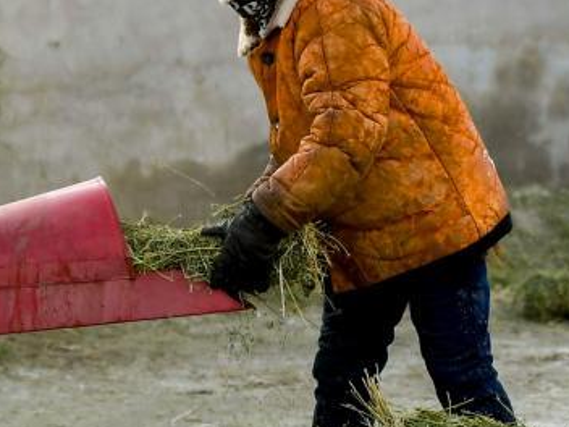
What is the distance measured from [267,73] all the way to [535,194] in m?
5.79

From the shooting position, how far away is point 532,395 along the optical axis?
7.78m

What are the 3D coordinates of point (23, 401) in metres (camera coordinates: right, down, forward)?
(-0.98, 0.71, 7.69)

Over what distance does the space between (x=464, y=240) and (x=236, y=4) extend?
812 mm

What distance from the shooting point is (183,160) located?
9.54 m

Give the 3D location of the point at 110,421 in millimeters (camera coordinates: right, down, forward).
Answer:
(-628, 751, 7395)

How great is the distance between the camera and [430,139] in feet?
16.6

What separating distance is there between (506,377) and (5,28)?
107 inches

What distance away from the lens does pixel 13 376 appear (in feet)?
26.6

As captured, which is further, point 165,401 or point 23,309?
point 165,401

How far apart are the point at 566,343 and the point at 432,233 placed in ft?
13.0

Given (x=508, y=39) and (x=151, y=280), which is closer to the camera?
(x=151, y=280)

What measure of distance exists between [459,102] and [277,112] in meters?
0.46

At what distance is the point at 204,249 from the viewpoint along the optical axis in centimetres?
501

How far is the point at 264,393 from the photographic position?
785 centimetres

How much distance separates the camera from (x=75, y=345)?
858 cm

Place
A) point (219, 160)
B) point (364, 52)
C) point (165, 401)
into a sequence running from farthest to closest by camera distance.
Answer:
point (219, 160)
point (165, 401)
point (364, 52)

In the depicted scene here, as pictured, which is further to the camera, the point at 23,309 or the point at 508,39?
the point at 508,39

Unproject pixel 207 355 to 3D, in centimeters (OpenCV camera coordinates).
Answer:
(-32, 59, 853)

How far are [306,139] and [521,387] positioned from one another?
3.31 metres

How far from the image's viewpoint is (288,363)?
27.6 ft

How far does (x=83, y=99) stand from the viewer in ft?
30.3

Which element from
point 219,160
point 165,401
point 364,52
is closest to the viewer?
point 364,52
